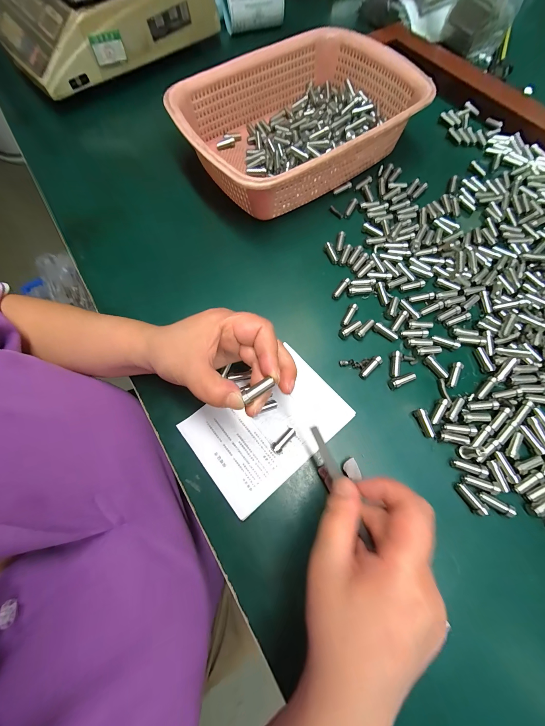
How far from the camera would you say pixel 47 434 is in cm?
18.3

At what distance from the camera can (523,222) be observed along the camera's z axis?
330 mm

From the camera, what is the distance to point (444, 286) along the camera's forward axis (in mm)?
302

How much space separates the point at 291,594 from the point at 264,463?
9.9 cm

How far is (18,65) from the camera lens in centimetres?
43.1

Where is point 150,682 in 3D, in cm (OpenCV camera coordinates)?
(-7.4, 19.3, 16.0)

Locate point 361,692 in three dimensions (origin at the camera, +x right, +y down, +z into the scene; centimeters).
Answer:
(4.4, 16.3, 13.0)

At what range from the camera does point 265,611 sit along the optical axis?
20.6 centimetres

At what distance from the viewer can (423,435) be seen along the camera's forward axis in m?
0.25

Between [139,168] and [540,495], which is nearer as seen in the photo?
[540,495]

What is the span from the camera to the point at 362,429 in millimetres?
261

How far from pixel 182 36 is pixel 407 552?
76.5cm

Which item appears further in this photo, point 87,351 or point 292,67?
point 292,67

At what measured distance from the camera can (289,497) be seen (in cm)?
23.5

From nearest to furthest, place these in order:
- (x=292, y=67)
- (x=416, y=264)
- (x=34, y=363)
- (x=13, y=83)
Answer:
(x=34, y=363), (x=416, y=264), (x=292, y=67), (x=13, y=83)

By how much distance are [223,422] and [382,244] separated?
0.930 feet

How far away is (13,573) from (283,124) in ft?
1.89

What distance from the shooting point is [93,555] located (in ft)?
0.55

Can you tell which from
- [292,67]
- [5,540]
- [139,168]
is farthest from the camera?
[139,168]

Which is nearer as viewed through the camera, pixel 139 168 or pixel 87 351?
pixel 87 351

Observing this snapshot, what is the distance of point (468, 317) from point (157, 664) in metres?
0.39

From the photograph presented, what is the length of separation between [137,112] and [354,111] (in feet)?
1.28

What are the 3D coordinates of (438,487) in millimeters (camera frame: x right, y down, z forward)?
(151, 113, 240)
